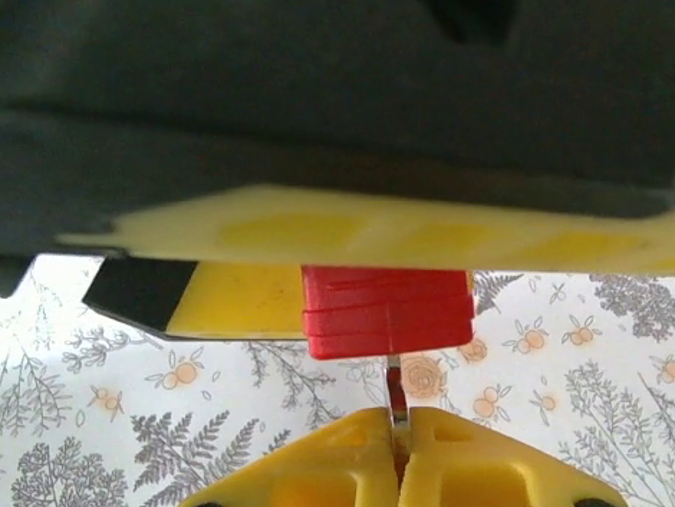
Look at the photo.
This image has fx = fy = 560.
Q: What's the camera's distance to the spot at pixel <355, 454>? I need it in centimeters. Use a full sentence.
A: From the lens, the spot at pixel <355, 454> is about 7.6 centimeters away.
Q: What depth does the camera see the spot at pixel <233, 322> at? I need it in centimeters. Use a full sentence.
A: The spot at pixel <233, 322> lies at roughly 11.9 centimeters from the camera.
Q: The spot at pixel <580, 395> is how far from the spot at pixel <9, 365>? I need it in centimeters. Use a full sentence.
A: The distance from the spot at pixel <9, 365> to the spot at pixel <580, 395> is 35.1 centimeters.
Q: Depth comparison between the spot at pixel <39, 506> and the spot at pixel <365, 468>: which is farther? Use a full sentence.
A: Between the spot at pixel <39, 506> and the spot at pixel <365, 468>, the more distant from the lens is the spot at pixel <39, 506>.
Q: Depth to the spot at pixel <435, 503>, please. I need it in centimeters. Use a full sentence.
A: The spot at pixel <435, 503> appears at a camera distance of 6.5 centimeters.
